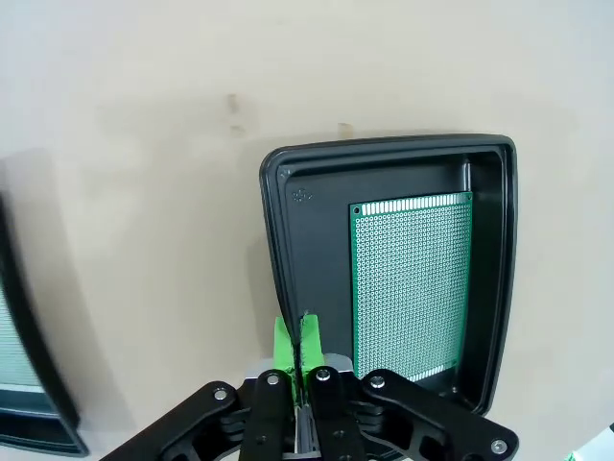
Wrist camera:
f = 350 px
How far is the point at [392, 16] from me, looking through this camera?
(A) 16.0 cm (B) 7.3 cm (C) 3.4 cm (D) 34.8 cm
A
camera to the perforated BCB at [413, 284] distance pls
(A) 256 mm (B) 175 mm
B
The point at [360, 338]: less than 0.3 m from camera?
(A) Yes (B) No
A
